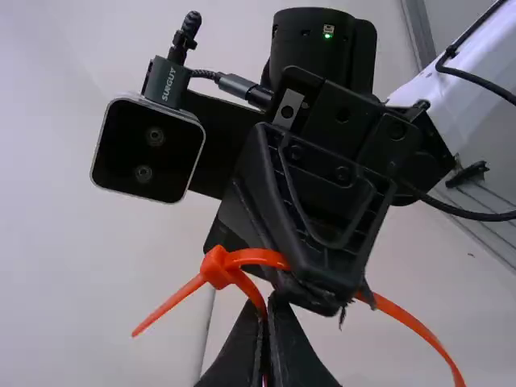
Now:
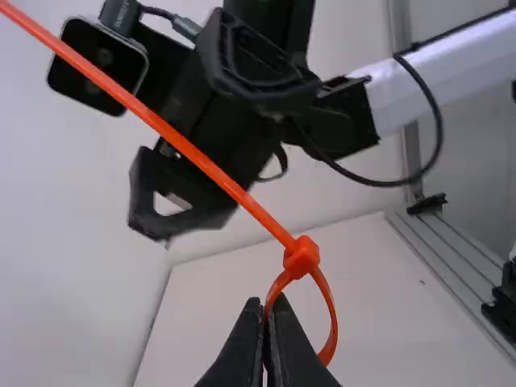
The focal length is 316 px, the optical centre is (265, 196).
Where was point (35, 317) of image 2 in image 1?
[105, 328]
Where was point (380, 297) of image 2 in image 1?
[428, 276]
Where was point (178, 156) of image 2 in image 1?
moved
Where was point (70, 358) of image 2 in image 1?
[140, 362]
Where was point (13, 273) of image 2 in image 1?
[81, 291]
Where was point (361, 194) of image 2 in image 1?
hidden
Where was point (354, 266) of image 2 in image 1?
[397, 248]
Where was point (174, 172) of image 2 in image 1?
moved
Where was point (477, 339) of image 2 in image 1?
out of view
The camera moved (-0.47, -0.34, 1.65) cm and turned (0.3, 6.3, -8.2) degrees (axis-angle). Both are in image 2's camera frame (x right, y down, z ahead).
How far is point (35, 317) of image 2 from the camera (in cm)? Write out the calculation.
In image 1: (105, 328)
Lens distortion: small
Without the rotation = (105, 328) rotated by (-0.3, -6.3, 8.2) degrees = (39, 311)
Parallax in y = 311 − 317 = -6 px, too small to triangulate
Estimated depth ≈ 49.7 cm
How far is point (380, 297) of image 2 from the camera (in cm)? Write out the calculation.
In image 1: (428, 276)
Lens distortion: small
Without the rotation = (428, 276) rotated by (-0.3, -6.3, 8.2) degrees = (374, 293)
Parallax in x = 374 − 380 = -6 px, too small to triangulate
Estimated depth ≈ 67.0 cm
